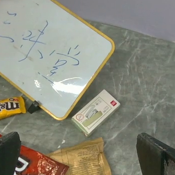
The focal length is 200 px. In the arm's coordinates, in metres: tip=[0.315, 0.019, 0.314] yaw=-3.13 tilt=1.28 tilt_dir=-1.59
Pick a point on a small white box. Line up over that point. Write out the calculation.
Small white box: pixel (95, 111)
Spot straight below the gripper: (69, 171)
Gap right in the picture ≈ 0.055 m
Gap up in the picture ≈ 0.133 m
Picture right, in the arm's axes = (cos(yaw), sin(yaw)) = (cos(-3.13), sin(-3.13)) = (-1.000, -0.012)
Picture up, in the arm's axes = (-sin(yaw), cos(yaw)) = (0.012, -1.000)
Move = gap right × picture right + gap up × picture up = 0.055 × (-1.000, -0.012) + 0.133 × (0.012, -1.000) = (-0.053, -0.134) m
Target = tip + move = (0.315, 0.019) + (-0.053, -0.134) = (0.262, -0.115) m
Distance to move = √((-0.053)² + (-0.134)²) = 0.144 m
Lined up before moving (within 0.02 m)? 0.144 ≥ 0.02, so no
